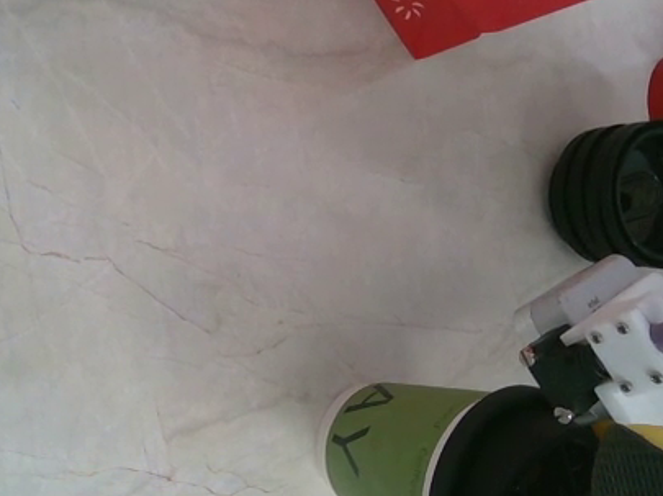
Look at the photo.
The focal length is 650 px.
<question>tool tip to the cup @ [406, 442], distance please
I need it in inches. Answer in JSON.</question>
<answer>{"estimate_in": 7.2}</answer>
